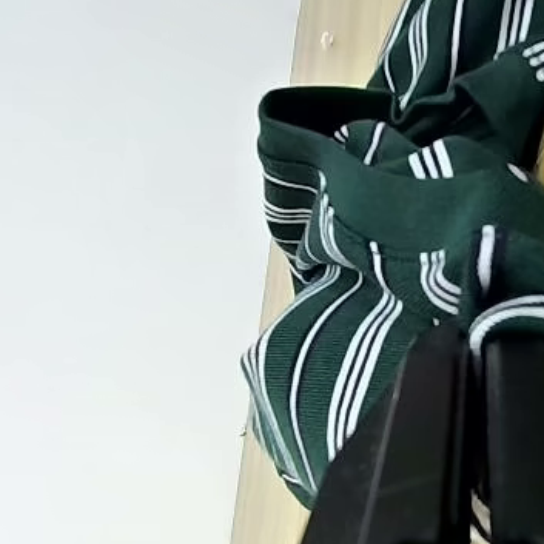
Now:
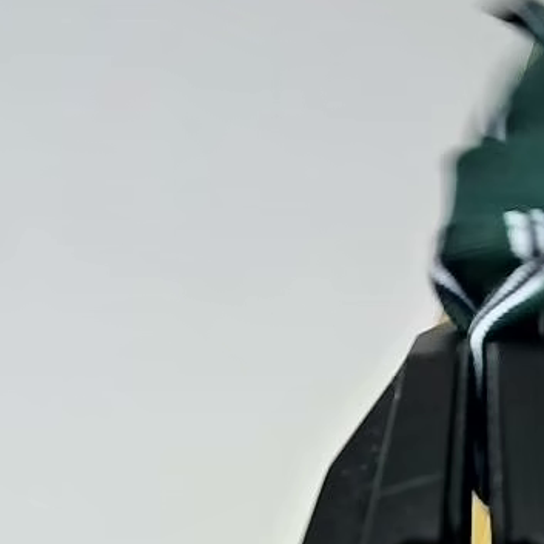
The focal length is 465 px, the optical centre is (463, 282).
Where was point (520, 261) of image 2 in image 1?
moved
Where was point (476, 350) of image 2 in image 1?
on the gripper
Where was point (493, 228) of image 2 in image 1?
moved
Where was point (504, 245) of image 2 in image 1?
moved
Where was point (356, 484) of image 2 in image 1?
on the gripper
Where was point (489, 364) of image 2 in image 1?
on the gripper
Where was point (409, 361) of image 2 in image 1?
on the gripper
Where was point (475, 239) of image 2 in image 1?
moved
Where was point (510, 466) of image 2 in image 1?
on the gripper
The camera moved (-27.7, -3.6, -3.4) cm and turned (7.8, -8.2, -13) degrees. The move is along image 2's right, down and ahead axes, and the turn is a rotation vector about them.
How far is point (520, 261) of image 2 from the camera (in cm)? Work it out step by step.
Same point in image 1: it moved, so can't triangulate
Depth by eye ≈ 8.3 cm
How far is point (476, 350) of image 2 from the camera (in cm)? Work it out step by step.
Same point in image 1: it moves with the camera, so can't triangulate
Depth by eye ≈ 7.4 cm
